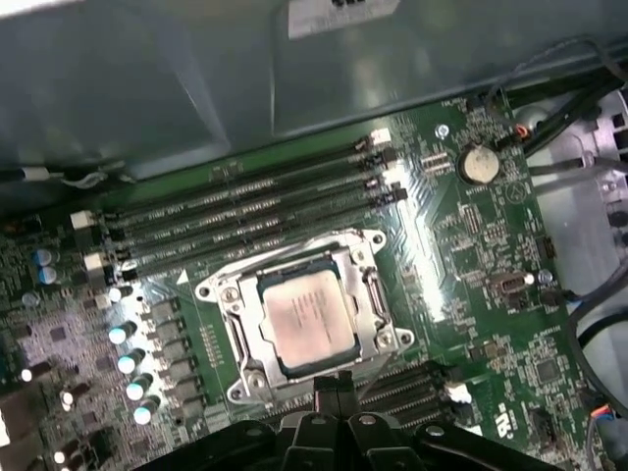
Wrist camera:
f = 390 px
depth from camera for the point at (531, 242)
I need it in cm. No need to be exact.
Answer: 22 centimetres
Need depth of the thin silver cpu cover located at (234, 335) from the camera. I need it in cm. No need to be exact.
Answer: 20 centimetres
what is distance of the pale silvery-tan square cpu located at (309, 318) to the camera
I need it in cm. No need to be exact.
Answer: 20 centimetres
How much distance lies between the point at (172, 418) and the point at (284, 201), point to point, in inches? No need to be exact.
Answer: 5 inches
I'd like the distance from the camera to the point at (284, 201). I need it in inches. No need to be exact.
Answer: 8 inches
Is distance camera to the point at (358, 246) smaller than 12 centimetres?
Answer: no
